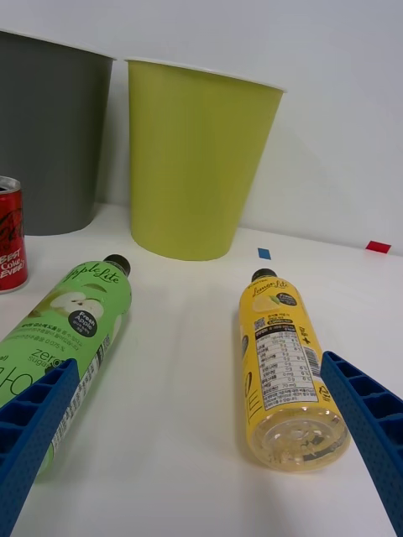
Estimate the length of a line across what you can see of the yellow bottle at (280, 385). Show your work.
Physical span ≈ 16.2 cm
Edges: (248, 285), (309, 471)
Span in the image = √((309 - 248)² + (471 - 285)²) = 196 px
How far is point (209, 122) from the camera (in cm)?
35.6
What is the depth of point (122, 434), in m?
0.220
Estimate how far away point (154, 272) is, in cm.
41.4
